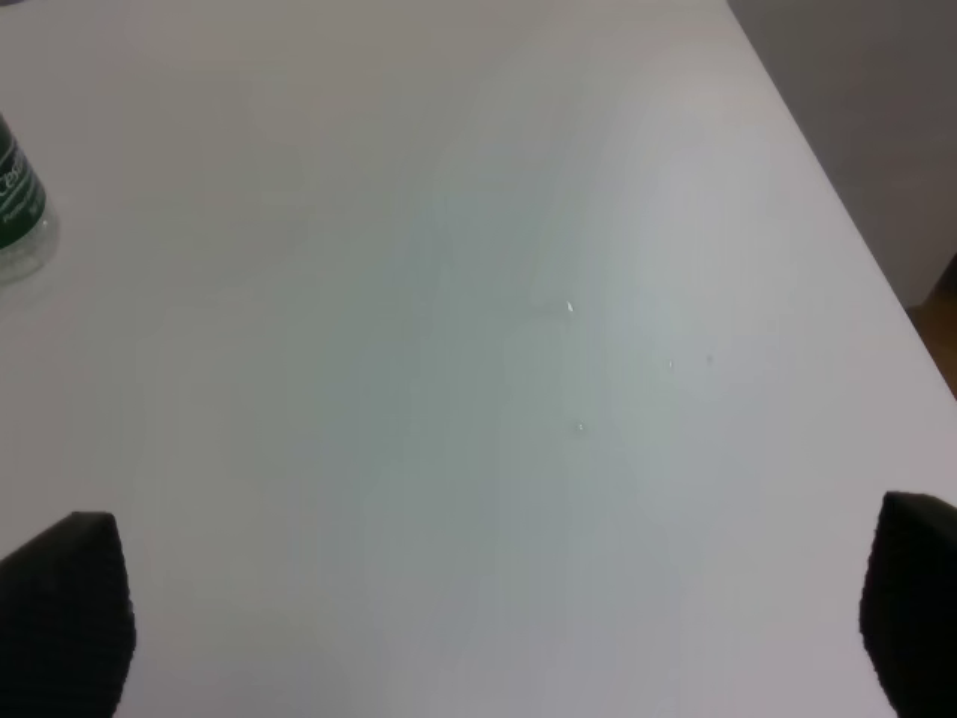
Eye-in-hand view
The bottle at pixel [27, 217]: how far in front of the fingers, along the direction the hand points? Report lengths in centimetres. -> About 34.5 cm.
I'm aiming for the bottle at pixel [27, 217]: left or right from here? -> Left.
